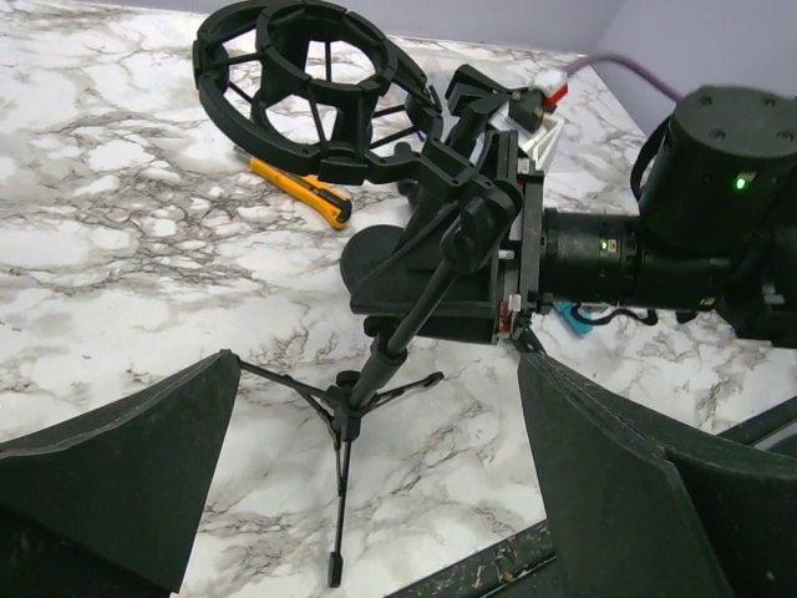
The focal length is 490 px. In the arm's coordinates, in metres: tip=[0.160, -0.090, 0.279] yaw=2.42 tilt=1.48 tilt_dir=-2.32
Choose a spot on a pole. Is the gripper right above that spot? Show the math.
Pole: pixel (424, 299)
Going straight down, the gripper lands at: (275, 522)
Error right in the picture ~ 0.039 m
Error up in the picture ~ 0.073 m
Picture right, in the arm's axes = (cos(yaw), sin(yaw)) = (cos(2.42), sin(2.42)) = (-0.751, 0.661)
Picture up, in the arm's axes = (-sin(yaw), cos(yaw)) = (-0.661, -0.751)
Move = error right * picture right + error up * picture up = 0.039 * (-0.751, 0.661) + 0.073 * (-0.661, -0.751) = (-0.078, -0.029) m
New position = tip + move = (0.160, -0.090) + (-0.078, -0.029) = (0.082, -0.119) m
Distance to move = sqrt((-0.078)**2 + (-0.029)**2) = 0.083 m
Lined up (within 0.02 m)? 0.083 >= 0.02, so no
